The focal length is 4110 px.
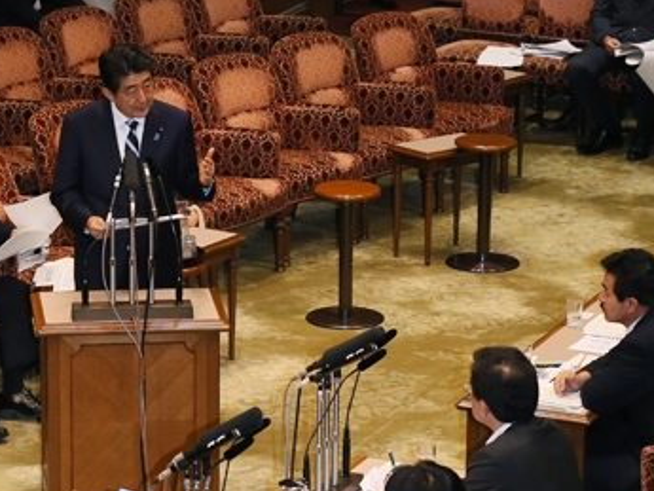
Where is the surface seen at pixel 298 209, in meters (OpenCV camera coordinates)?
(-0.16, -0.20, 23.14)

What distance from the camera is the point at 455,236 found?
21.6m

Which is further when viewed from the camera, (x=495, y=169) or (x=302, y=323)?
(x=495, y=169)

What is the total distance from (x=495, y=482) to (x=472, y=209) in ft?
40.9

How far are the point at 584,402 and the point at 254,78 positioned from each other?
8.74 m

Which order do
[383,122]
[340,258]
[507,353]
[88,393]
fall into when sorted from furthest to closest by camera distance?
[383,122]
[340,258]
[88,393]
[507,353]

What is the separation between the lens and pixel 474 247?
852 inches

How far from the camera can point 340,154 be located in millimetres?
21523

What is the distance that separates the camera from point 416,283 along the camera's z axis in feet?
66.8

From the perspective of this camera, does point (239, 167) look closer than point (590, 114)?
Yes

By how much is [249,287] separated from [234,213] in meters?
0.54

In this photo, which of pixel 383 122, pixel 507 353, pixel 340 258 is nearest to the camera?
pixel 507 353

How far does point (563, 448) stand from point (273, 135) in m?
9.53

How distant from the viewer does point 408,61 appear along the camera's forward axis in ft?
78.1

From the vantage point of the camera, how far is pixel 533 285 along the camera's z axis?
66.4ft

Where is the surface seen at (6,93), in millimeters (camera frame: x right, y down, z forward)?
(-1695, -802, 21719)

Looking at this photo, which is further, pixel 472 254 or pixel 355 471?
pixel 472 254

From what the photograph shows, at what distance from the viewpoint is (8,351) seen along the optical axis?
655 inches

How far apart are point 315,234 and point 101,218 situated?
7.79 meters

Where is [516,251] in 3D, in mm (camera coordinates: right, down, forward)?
(988, 30, 21449)

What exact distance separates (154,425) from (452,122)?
9.60 meters

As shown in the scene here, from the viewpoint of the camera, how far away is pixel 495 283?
20351mm

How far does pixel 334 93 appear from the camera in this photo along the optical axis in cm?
2254
